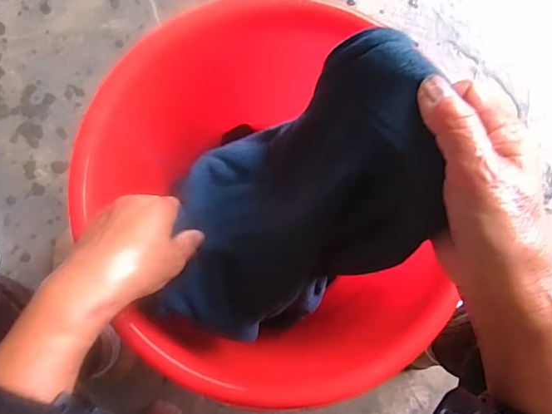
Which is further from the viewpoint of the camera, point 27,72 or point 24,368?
point 27,72

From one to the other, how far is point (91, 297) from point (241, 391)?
15.7cm

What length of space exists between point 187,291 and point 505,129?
27.3 cm

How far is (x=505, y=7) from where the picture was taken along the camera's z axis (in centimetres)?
80.3

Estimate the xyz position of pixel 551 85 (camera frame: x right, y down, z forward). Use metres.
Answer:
(0.448, -0.198, 0.788)

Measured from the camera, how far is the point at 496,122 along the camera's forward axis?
0.822 feet

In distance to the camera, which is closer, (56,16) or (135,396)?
(135,396)

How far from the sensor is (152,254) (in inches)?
13.12

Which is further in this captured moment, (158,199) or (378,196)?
(158,199)

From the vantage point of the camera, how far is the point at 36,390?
0.911 ft

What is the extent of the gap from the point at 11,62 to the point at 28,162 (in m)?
0.170

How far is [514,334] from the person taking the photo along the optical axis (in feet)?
0.796

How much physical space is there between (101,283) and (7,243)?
526 millimetres

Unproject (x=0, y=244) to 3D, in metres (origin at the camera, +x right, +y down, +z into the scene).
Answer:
(-0.437, 0.060, 0.731)

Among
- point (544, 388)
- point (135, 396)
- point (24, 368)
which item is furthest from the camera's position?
point (135, 396)

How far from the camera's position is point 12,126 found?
2.461 feet

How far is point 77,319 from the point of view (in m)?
0.294

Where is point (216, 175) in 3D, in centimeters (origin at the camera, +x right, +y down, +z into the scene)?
(-5.4, -2.8, 42.3)

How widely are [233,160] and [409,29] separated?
1.716 feet

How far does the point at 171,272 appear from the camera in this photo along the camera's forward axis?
0.347 metres

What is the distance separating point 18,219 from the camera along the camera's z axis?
73.6cm

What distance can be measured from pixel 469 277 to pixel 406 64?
0.382 feet

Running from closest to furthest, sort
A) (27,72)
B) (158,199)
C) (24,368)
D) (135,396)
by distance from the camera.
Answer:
(24,368) → (158,199) → (135,396) → (27,72)
